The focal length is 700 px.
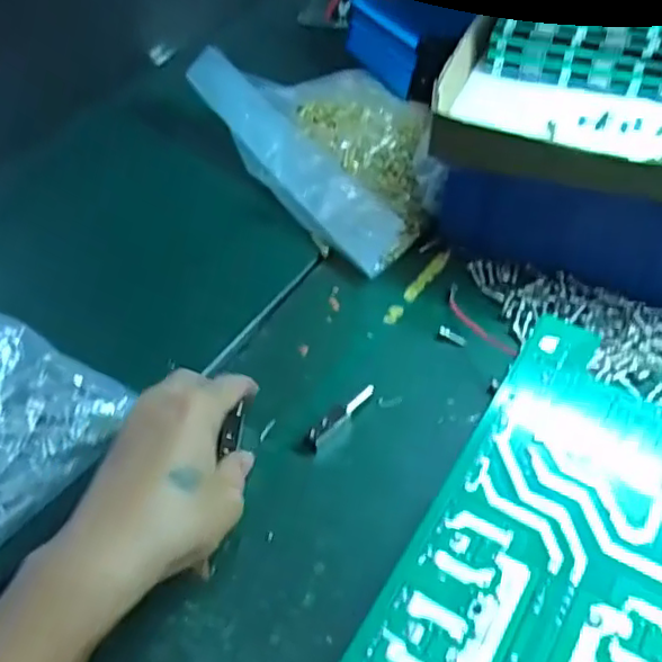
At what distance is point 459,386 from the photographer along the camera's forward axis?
43.3 cm

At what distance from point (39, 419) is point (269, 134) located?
0.277 metres

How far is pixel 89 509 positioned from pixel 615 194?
36.4 cm

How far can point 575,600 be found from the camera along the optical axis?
0.303 meters

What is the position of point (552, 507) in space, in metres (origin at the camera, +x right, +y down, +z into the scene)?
(0.104, 0.083, 0.331)

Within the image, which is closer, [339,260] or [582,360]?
[582,360]

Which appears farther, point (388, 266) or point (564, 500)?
point (388, 266)

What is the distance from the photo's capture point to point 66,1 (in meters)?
1.424

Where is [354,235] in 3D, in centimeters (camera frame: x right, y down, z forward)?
(1.6, -6.6, 48.3)

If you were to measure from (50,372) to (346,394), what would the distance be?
174 mm

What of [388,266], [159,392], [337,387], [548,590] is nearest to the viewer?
[548,590]

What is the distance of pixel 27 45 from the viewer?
1422mm

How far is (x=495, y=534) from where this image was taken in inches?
12.76

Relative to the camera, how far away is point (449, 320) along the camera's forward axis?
0.465 meters

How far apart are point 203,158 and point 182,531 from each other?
403 mm

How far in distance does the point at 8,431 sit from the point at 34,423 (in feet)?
0.045

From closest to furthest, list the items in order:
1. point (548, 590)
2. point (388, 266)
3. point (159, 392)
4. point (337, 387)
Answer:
1. point (548, 590)
2. point (159, 392)
3. point (337, 387)
4. point (388, 266)

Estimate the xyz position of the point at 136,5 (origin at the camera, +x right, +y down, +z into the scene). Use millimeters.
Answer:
(-402, -674, 1451)

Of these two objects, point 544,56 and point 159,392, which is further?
point 544,56

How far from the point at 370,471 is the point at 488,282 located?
6.54 inches

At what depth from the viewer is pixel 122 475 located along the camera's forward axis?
31.1 cm

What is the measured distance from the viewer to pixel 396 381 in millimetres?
439

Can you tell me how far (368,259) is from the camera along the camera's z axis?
0.476 metres
